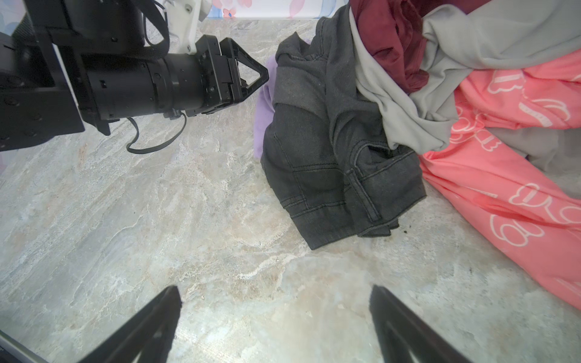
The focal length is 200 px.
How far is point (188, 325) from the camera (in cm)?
28.9
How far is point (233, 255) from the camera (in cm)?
31.0
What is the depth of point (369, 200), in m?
0.220
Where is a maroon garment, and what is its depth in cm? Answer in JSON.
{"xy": [388, 20], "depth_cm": 22.7}
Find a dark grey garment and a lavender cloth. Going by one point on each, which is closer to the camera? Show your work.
Dark grey garment: pixel (346, 184), depth ≈ 24.5 cm
Lavender cloth: pixel (265, 110), depth ≈ 38.3 cm
Compare the depths: 24.5 < 38.3
Closer: dark grey garment
